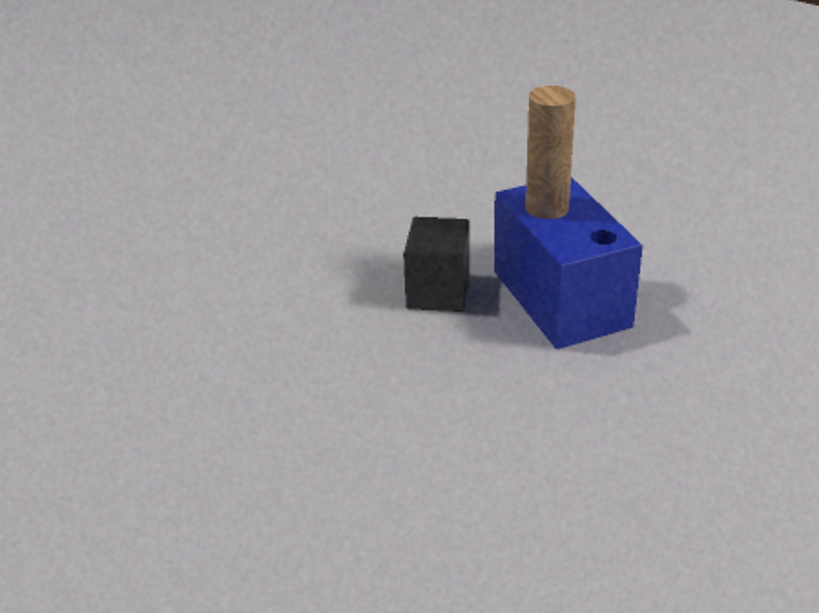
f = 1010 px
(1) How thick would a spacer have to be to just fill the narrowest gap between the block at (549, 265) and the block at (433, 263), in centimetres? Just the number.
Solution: 1.3
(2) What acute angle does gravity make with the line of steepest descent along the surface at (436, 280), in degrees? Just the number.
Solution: 0
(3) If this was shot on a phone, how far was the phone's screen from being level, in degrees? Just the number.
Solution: 53
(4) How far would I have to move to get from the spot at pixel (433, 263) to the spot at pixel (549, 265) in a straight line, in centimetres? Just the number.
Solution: 5.7
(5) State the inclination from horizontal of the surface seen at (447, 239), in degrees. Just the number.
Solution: 0
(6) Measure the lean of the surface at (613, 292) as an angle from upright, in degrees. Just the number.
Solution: 0
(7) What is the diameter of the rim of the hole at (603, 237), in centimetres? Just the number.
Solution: 1.2
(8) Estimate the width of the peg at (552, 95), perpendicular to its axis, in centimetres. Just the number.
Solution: 2.0
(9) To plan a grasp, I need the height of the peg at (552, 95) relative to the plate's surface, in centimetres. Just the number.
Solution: 5.7
